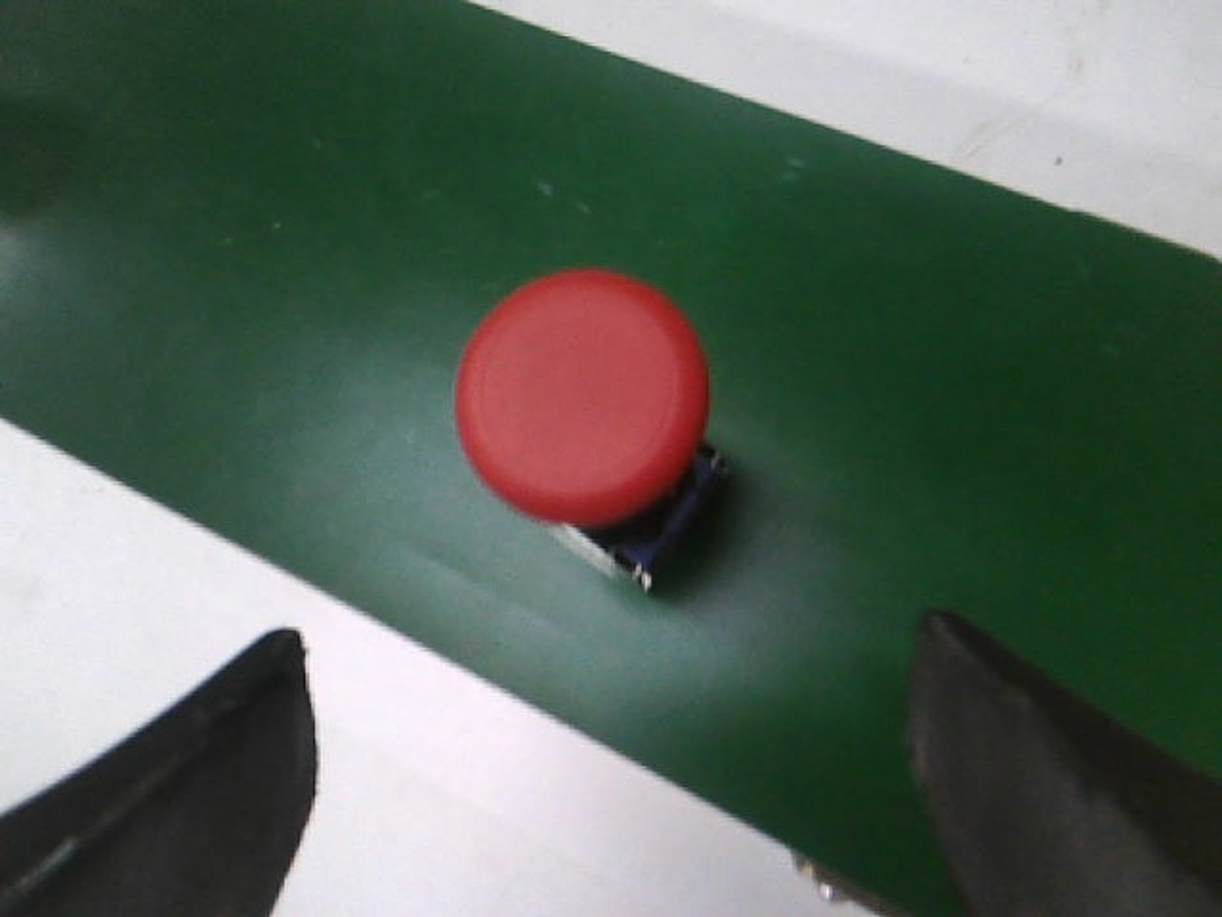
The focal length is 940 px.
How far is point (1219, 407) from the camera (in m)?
0.197
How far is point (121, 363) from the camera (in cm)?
23.3
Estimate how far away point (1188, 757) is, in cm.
18.0
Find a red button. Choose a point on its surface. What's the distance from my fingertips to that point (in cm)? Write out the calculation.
Where the fingertips would meet: at (629, 694), depth ≈ 11.7 cm
Red button: at (583, 373), depth ≈ 12.2 cm
Forward = object depth - fingertip depth = 12.2 - 11.7 = 0.5 cm
Right of the fingertips ≈ -0.6 cm
Down from the fingertips ≈ -4.0 cm
Distance = √(forward² + right² + down²) = √(0.5² + (-0.6)² + (-4.0)²) = 4.1 cm
